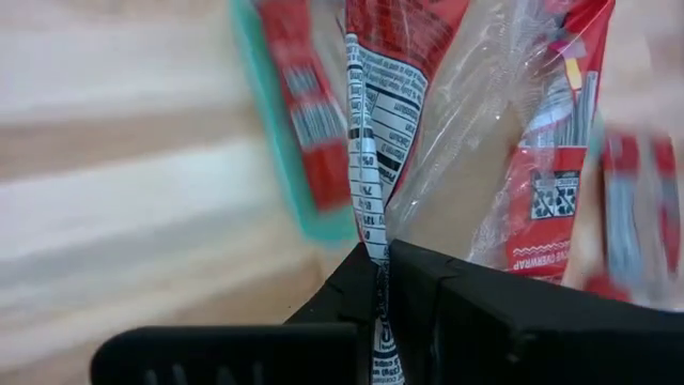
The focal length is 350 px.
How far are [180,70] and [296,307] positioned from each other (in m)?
0.186

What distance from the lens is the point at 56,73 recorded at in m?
0.209

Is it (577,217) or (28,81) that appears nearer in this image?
(28,81)

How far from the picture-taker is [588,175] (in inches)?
14.47

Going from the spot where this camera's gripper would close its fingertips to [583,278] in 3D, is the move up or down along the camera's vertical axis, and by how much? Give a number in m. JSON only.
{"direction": "down", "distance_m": 0.067}

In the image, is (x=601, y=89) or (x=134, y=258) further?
(x=601, y=89)

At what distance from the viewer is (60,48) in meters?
0.211

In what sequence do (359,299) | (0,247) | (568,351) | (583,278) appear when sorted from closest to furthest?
(568,351), (359,299), (0,247), (583,278)

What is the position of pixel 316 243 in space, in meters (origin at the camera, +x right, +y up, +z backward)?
(-0.021, -0.036, -0.262)

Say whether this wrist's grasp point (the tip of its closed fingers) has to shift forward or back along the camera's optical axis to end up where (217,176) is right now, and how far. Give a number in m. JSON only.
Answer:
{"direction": "forward", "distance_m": 0.130}

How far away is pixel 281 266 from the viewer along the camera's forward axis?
0.817ft

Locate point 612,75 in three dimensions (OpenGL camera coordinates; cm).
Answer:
(30.5, 13.7, -39.0)

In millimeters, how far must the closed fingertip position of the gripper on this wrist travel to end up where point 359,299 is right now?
44

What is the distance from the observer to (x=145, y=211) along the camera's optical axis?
0.719ft

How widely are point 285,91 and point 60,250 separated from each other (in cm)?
17.6

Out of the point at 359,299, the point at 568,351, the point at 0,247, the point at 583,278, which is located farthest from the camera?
the point at 583,278

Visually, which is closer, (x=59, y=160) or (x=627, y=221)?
(x=59, y=160)

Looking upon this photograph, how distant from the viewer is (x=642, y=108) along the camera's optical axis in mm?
401

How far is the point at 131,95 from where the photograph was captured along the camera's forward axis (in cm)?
22.4

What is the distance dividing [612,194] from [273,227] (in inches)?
14.38

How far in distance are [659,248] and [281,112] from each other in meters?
0.446

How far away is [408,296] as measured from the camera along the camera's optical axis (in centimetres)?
6.6

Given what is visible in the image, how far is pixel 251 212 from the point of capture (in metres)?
0.245

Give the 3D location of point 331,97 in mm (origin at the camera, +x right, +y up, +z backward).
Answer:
(-10, 77, -272)

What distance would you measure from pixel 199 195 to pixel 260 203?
0.041 meters

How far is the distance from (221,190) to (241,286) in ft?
0.219

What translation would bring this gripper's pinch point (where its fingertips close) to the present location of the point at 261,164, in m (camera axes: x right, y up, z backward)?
(-0.071, 0.042, -0.143)
